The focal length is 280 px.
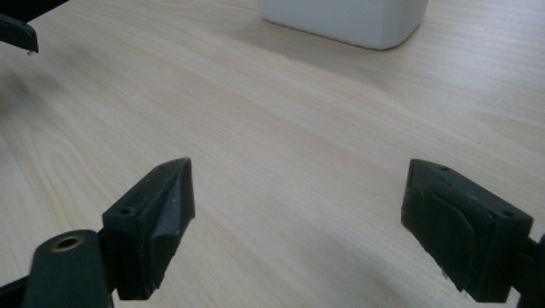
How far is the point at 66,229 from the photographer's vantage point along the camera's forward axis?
17.4 centimetres

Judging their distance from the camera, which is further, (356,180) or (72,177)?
(72,177)

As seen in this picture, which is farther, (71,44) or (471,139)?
(71,44)

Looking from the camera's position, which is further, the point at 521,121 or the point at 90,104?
the point at 90,104

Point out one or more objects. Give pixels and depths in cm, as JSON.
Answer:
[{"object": "bin", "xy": [347, 19], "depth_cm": 20.8}]

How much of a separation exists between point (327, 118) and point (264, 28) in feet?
0.431

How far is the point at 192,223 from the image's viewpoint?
0.524ft

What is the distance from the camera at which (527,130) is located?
0.157 meters

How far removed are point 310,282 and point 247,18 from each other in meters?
0.252

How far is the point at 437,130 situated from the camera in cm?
16.7

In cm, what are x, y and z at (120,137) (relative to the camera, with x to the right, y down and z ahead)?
(-11.7, -1.2, 21.4)

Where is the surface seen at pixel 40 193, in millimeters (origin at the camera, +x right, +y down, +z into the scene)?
(-163, 28, 196)

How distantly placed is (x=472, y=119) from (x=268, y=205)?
13.3cm

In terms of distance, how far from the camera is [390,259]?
5.16 inches

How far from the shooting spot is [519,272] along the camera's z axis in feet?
0.205

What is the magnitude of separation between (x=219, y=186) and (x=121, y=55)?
205mm

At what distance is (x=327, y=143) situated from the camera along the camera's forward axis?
0.576 ft

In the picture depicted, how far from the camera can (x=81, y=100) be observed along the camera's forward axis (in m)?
0.252
